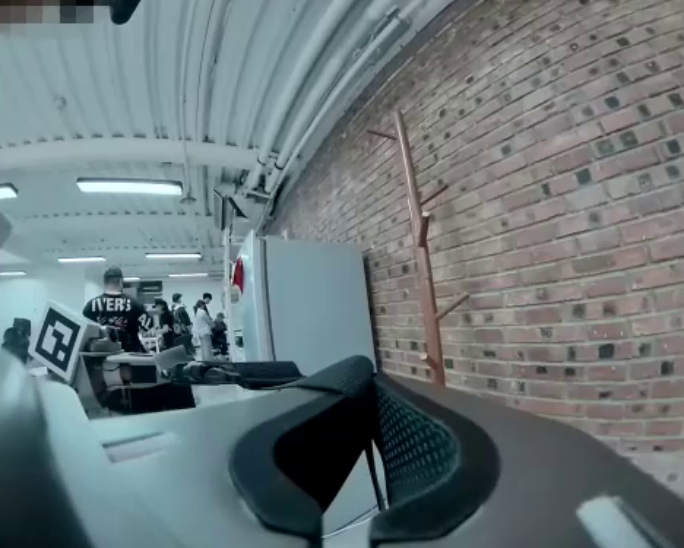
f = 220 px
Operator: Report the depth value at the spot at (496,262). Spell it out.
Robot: fifty-eight centimetres
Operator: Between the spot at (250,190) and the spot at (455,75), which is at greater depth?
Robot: the spot at (250,190)
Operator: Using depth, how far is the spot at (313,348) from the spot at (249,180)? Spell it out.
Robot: two hundred twelve centimetres
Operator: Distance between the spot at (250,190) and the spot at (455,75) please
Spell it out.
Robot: two hundred thirty-eight centimetres
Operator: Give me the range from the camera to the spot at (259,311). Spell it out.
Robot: eighty-two centimetres
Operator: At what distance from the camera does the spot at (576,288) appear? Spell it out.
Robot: thirty-eight centimetres
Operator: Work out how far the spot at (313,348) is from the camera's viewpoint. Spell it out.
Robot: ninety centimetres
